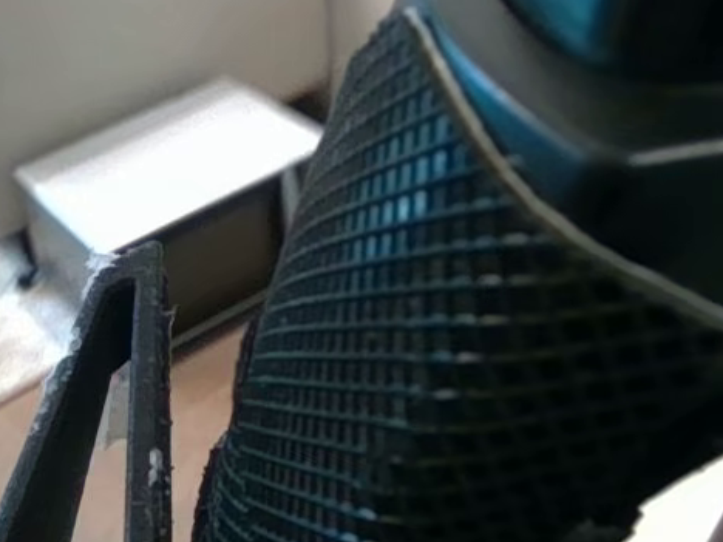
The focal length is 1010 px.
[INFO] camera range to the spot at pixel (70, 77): 1.8m.
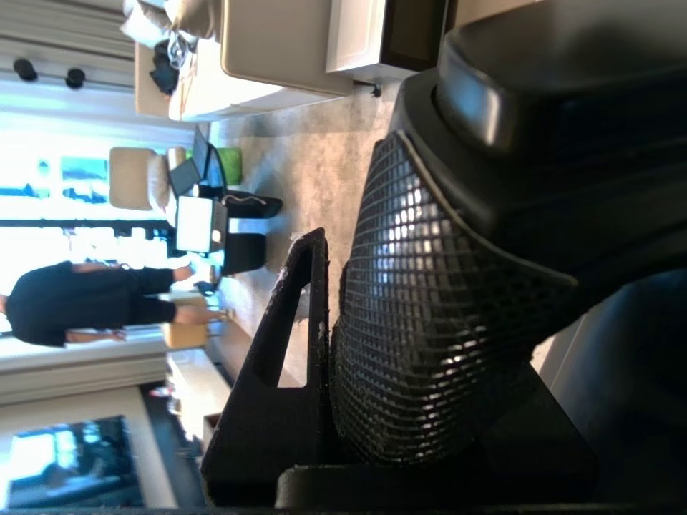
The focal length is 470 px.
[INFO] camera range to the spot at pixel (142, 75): 3.5m.
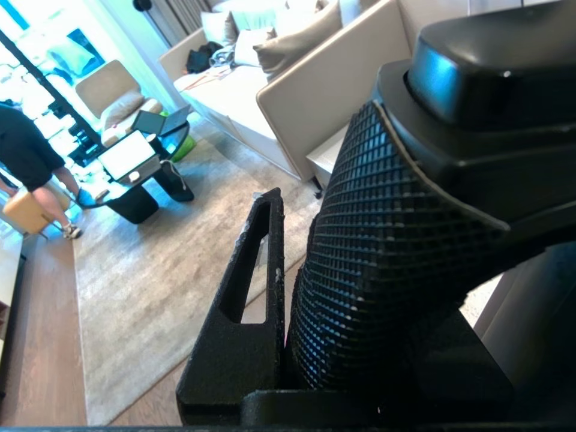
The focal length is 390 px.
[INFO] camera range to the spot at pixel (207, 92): 3.1m.
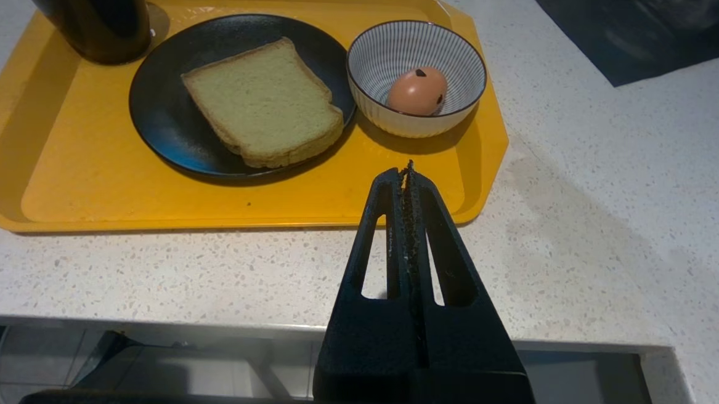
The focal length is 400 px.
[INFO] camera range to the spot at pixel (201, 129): 0.3m.
